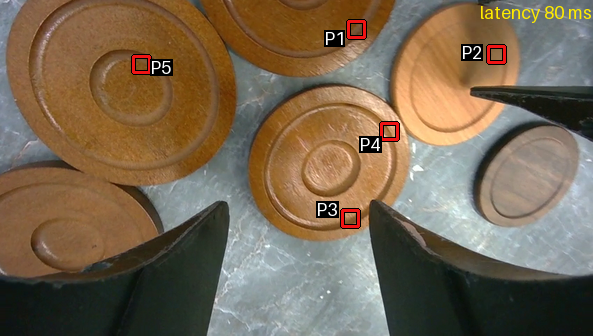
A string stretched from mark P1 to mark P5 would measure 11.8 centimeters.
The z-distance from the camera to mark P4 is 19.8 centimeters.
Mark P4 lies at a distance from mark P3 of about 6.8 centimeters.
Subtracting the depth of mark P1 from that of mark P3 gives 5.0 centimeters.
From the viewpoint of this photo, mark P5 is 15.6 centimeters away.
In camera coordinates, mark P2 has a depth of 19.4 centimeters.
